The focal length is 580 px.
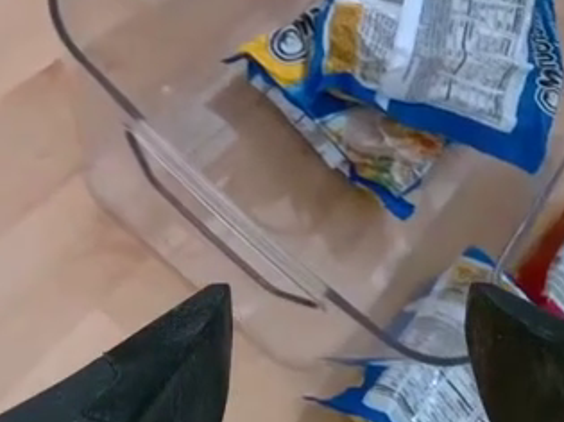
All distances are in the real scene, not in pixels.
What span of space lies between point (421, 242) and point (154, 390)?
245mm

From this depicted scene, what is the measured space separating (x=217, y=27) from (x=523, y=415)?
0.26 meters

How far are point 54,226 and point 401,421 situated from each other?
0.16 metres

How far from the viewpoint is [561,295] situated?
0.28 m

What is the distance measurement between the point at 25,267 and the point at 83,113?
0.242ft

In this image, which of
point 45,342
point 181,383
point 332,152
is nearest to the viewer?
point 181,383

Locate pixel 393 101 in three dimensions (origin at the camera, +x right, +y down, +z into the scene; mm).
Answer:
(48, -48, 252)

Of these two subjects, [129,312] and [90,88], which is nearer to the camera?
[129,312]

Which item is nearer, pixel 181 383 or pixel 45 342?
pixel 181 383

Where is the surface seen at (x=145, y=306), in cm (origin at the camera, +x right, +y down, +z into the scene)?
(-5.6, 3.9, 24.0)

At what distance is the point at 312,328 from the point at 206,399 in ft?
0.58

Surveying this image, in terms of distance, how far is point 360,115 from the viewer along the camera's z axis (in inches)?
10.85

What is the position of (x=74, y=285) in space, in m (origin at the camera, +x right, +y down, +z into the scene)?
(-0.083, 0.030, 0.234)

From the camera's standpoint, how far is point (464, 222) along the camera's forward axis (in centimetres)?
31.1

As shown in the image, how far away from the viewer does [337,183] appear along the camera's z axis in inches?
11.53

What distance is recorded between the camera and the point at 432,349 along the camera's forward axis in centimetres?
23.6

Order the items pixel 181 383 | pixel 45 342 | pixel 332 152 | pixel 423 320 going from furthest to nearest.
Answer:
pixel 332 152, pixel 423 320, pixel 45 342, pixel 181 383

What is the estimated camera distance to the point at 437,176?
0.32m

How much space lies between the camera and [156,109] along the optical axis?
275mm

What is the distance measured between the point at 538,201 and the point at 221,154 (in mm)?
189

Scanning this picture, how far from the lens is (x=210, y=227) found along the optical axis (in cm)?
26.2

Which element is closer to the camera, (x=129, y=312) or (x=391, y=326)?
(x=129, y=312)

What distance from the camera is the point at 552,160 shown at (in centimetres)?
35.1
